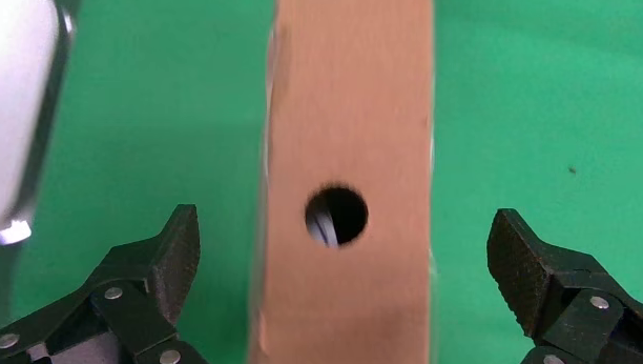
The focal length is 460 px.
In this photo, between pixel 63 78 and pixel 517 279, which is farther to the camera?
pixel 63 78

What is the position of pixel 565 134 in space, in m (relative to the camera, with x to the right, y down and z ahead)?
(0.210, -0.041, 0.395)

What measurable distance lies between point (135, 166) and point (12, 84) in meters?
0.12

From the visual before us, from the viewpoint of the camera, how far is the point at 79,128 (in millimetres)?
362

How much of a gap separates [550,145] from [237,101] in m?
0.27

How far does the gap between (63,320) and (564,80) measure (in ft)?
1.39

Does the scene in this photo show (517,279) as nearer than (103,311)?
No

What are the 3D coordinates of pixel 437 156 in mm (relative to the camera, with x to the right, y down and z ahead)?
(97, -21, 384)

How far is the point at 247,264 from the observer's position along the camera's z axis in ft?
1.18

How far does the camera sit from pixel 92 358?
0.310ft

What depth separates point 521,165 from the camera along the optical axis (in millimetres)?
389

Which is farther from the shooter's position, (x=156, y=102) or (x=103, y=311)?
(x=156, y=102)

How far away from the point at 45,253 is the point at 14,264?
0.03m

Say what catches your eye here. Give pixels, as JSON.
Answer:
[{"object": "plain brown cardboard box", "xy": [347, 178]}]

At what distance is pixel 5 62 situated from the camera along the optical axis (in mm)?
366

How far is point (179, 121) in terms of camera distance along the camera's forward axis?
1.212 feet

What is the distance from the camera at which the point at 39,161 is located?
367 mm

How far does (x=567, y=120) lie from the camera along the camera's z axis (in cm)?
39.7
